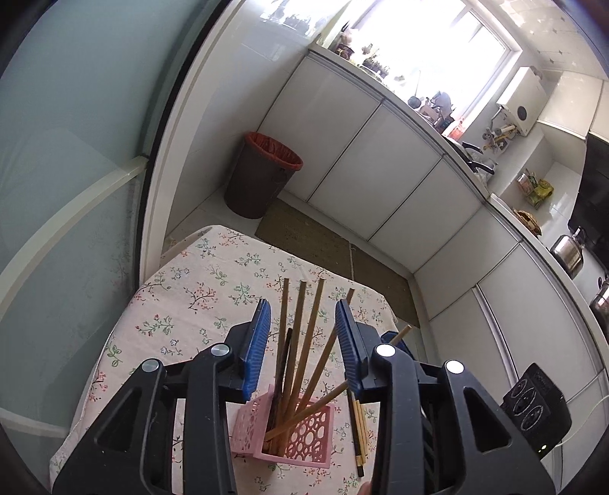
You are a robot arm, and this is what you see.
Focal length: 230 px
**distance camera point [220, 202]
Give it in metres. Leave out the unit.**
0.957

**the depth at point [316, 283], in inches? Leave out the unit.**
19.3

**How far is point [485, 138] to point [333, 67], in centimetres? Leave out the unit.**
135.2

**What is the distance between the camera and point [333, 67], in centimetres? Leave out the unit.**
79.3

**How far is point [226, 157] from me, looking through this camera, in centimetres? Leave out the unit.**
83.2

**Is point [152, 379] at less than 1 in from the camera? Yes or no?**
no

